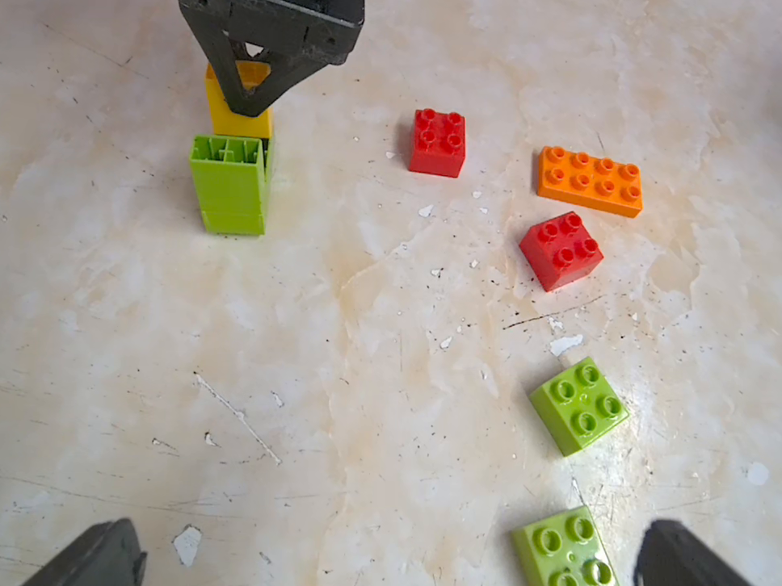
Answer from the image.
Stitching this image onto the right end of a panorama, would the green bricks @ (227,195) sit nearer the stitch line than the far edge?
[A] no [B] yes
B
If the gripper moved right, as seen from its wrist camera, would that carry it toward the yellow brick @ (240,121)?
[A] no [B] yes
A
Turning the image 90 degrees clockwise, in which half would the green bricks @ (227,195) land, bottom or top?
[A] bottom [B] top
B
